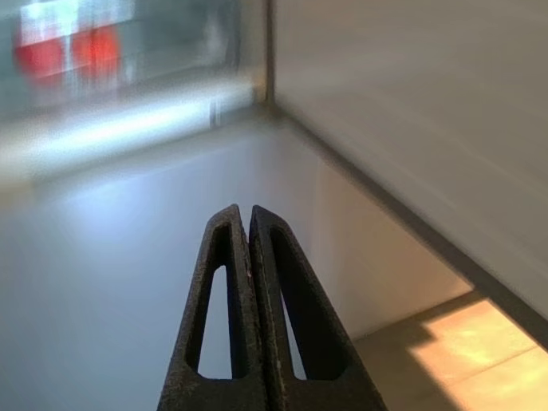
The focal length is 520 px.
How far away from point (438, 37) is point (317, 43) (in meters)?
0.193

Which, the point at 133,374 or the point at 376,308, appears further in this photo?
the point at 376,308

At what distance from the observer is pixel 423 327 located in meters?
1.501

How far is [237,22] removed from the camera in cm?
76.8

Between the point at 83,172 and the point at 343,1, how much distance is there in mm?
376

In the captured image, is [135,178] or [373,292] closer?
[135,178]

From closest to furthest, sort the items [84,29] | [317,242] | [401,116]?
[401,116] → [84,29] → [317,242]

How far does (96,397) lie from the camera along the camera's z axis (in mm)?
903

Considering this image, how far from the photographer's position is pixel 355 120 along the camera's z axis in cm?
58.6

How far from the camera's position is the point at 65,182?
25.55 inches

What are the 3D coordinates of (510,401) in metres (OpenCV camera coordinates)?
(0.574, 0.483, 1.329)

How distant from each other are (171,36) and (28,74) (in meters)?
0.215

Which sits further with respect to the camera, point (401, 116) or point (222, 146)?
point (222, 146)

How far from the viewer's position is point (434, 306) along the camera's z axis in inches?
56.47

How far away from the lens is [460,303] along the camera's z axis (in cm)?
157.4

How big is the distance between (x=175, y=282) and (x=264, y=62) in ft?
1.206

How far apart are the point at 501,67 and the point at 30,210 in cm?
54.7

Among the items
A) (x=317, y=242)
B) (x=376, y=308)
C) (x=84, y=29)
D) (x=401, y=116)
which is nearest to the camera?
(x=401, y=116)

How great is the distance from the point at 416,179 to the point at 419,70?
10.3cm

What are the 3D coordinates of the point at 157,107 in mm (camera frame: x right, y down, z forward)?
(-168, -140, 734)

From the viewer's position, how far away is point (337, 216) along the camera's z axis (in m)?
0.983

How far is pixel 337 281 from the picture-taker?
1132mm

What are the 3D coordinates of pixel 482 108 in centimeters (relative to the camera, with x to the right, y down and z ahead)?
(15.3, -7.1, 41.6)
